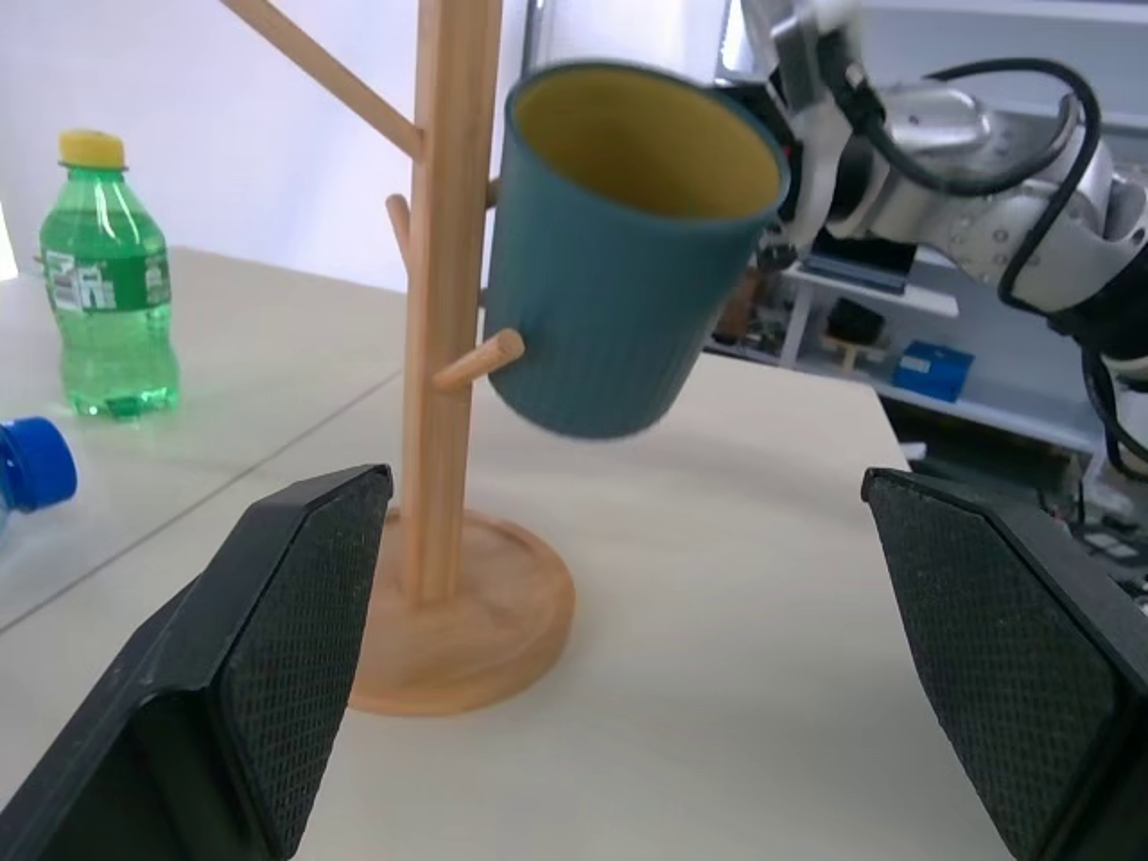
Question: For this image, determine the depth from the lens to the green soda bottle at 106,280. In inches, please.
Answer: 16 in.

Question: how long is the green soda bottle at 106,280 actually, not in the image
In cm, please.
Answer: Somewhere around 17 cm.

